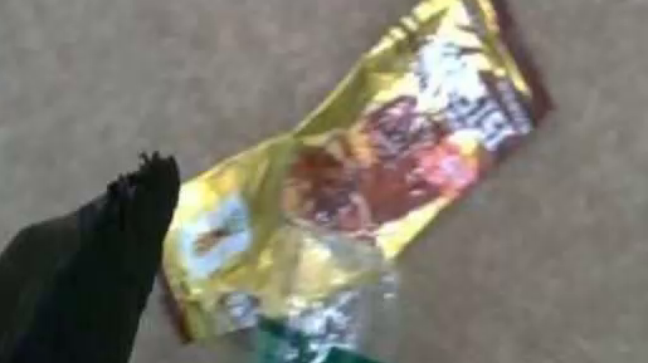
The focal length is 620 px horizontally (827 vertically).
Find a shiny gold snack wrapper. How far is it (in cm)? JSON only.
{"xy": [448, 94], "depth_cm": 31.3}
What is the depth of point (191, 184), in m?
0.269
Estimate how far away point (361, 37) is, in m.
0.331
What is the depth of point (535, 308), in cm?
30.9
